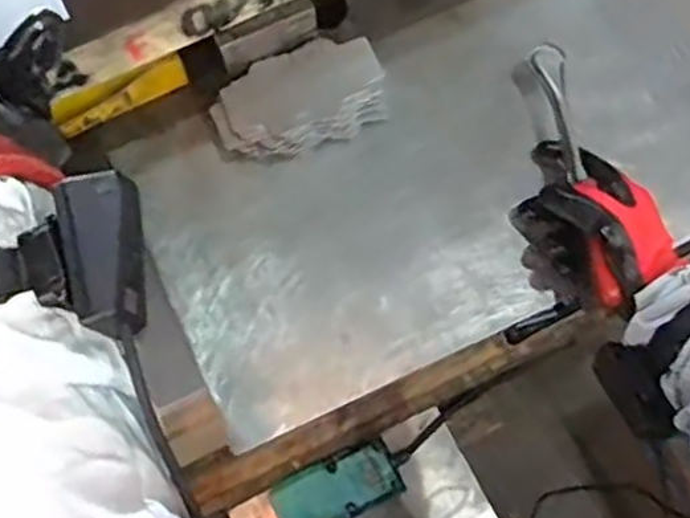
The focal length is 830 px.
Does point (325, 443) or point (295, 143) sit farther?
point (325, 443)

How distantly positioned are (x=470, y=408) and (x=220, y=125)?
2.991 feet

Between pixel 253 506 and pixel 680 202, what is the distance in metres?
0.96

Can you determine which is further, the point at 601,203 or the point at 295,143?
the point at 295,143

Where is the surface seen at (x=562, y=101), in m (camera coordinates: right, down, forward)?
(0.168, -0.122, 0.644)

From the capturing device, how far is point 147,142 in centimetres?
67.0

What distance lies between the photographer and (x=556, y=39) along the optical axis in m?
0.68

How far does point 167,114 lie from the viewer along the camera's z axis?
67.8cm

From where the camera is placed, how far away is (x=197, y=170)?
664 millimetres

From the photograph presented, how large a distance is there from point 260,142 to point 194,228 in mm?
85

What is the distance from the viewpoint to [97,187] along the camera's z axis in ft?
1.24

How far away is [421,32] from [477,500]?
0.96m

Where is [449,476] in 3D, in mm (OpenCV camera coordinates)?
(179, 373, 1415)

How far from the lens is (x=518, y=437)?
4.676 feet

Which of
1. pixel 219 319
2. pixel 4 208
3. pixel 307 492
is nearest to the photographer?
pixel 4 208

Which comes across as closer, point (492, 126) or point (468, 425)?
point (492, 126)

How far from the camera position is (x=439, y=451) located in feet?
4.67

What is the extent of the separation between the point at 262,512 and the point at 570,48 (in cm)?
97.8

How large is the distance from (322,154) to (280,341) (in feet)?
0.50

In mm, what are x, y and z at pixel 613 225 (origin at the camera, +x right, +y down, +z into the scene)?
(181, -22, 557)

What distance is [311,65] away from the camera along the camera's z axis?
648mm

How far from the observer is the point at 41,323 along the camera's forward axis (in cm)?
36.4

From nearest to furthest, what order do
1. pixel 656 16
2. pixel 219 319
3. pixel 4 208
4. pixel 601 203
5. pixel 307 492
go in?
1. pixel 4 208
2. pixel 601 203
3. pixel 219 319
4. pixel 656 16
5. pixel 307 492
